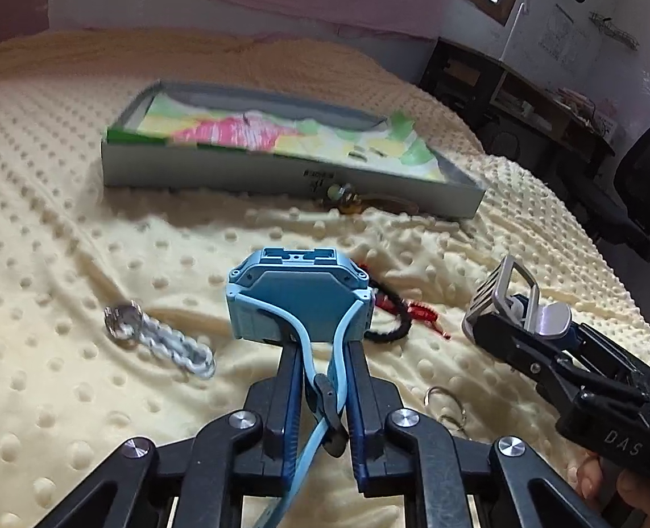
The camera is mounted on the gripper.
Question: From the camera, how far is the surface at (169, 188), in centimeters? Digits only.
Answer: 23.4

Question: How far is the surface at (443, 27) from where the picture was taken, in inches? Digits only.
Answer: 43.4

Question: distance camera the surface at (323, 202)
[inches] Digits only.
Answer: 10.3

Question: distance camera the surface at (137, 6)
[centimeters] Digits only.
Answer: 77.9

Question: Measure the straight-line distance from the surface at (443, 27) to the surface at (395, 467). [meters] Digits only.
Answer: 1.499

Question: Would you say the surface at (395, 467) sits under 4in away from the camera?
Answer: yes

